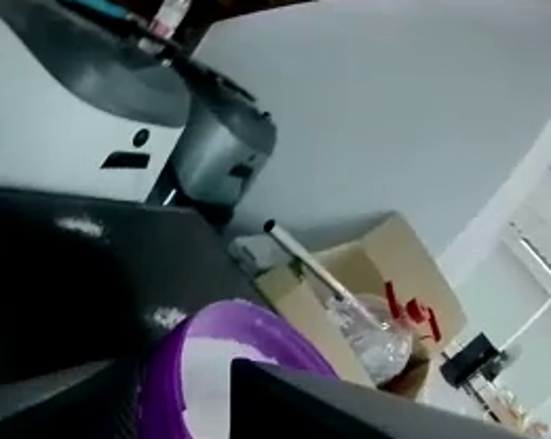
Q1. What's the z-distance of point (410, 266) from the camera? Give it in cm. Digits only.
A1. 134.7

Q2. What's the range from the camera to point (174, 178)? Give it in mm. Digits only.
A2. 1158

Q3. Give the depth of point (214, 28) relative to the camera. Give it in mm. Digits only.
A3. 1712

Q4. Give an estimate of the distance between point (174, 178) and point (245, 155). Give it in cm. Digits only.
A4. 29.8

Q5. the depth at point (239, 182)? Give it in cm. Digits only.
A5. 135.9

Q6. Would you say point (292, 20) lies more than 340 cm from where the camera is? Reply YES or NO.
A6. NO

